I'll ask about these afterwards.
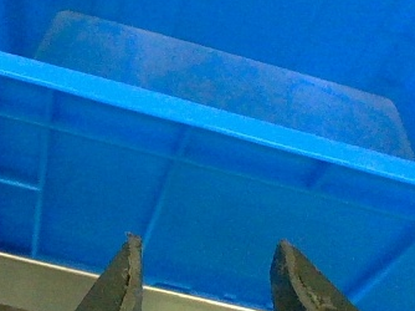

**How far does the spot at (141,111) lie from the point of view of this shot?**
roughly 21.1 centimetres

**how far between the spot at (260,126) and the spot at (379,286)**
roughly 15.2 centimetres

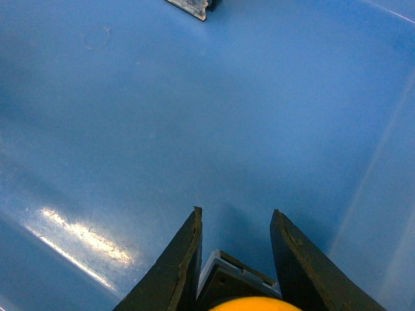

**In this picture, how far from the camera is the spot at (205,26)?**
roughly 15.4 centimetres

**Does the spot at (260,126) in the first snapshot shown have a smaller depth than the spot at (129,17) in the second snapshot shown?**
no

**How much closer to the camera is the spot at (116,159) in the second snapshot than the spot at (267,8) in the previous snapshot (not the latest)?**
38.2 centimetres

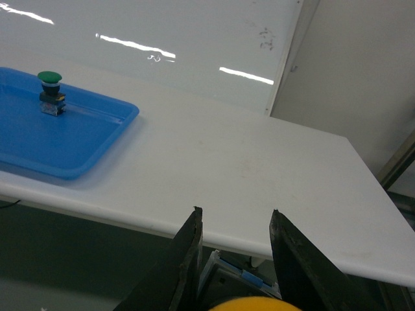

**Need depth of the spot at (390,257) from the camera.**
roughly 44.5 centimetres

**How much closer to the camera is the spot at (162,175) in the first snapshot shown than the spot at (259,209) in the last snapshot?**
20.3 centimetres

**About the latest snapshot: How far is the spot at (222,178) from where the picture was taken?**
roughly 48.9 centimetres

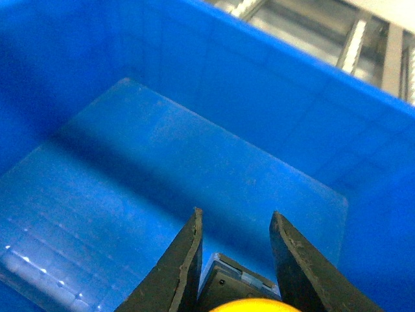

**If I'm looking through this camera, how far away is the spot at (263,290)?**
roughly 9.6 centimetres

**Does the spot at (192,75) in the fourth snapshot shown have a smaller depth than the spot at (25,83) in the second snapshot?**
no

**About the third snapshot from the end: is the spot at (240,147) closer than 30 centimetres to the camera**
yes

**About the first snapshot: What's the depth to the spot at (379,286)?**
roughly 31.4 centimetres

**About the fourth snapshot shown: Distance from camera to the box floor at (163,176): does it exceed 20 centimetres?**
yes

